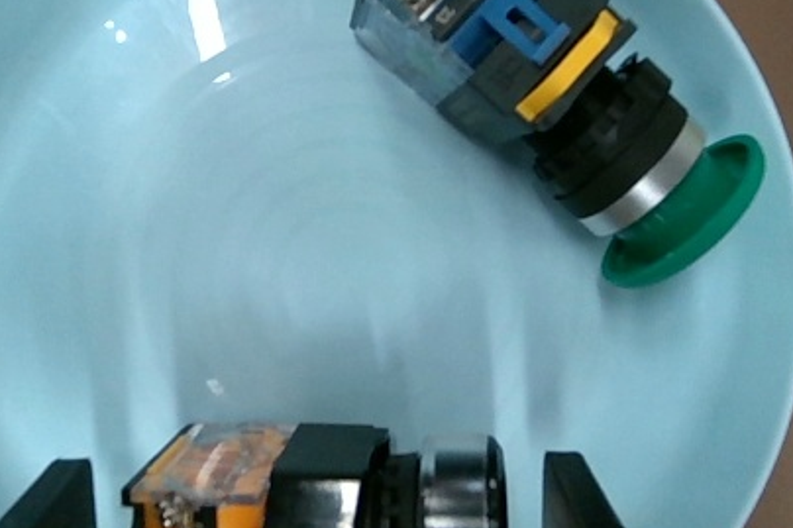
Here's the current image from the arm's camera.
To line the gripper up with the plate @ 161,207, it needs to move 3 cm left.
